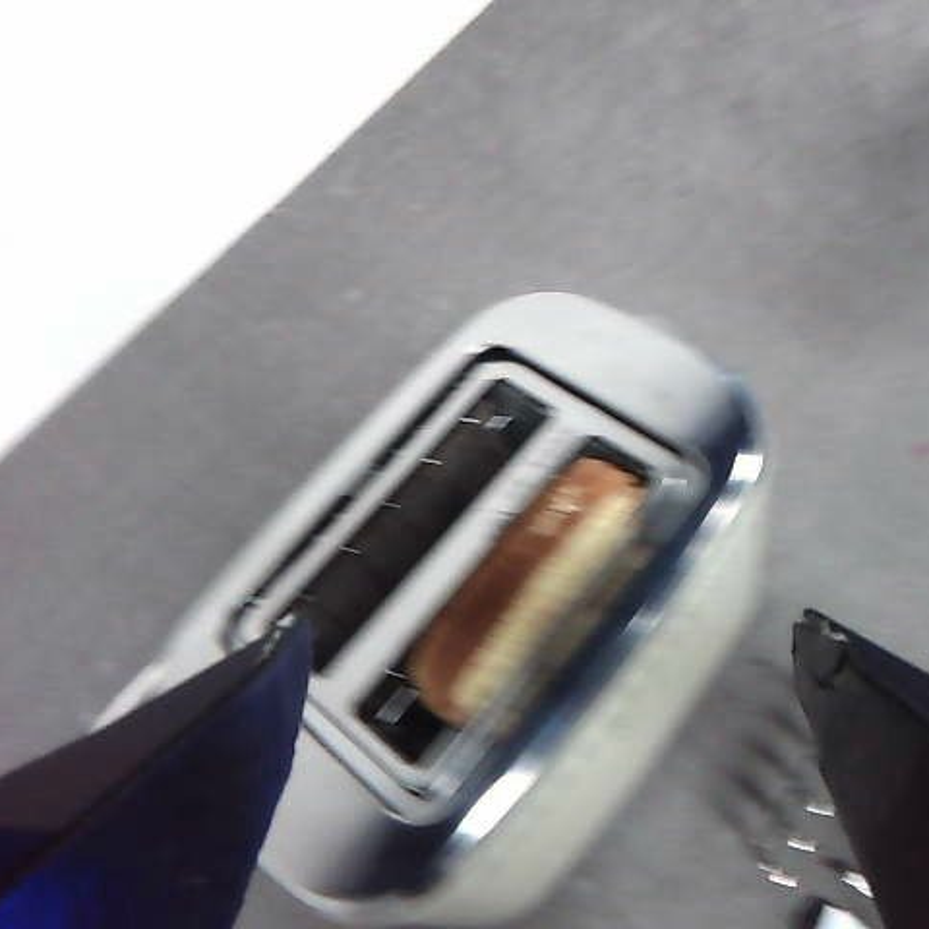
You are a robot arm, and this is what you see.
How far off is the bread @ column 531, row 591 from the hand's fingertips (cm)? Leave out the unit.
15.2
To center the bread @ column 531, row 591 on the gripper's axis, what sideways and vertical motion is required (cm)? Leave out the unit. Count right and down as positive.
(-0.7, 6.6)
